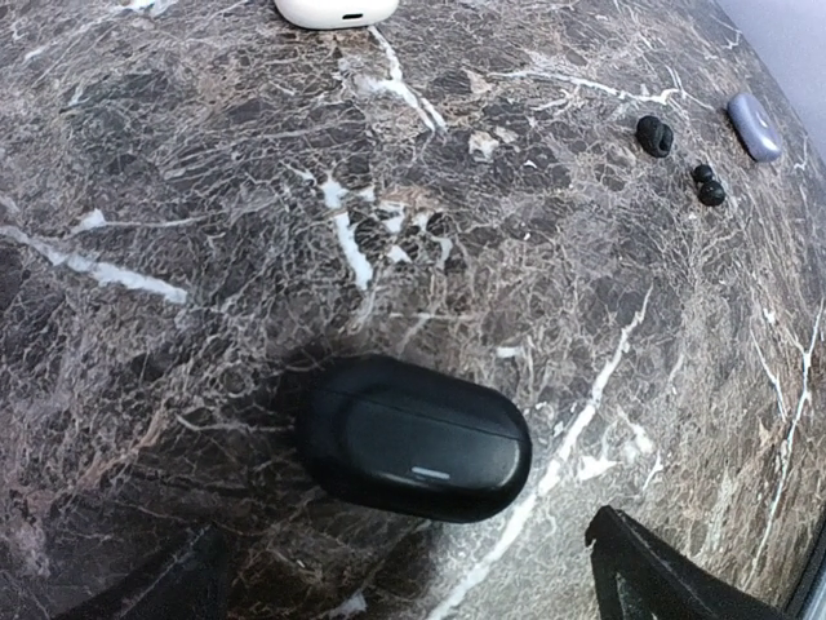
Q: Pulling the small blue oval case at pixel [755, 128] to centre it in the picture: is the leading edge its left or right side?
[a] right
[b] left
A: [b]
Q: If the camera rolled a half turn around its lens axis, which side of the image would the small blue oval case at pixel [755, 128] be on, right or left?
[a] right
[b] left
A: [b]
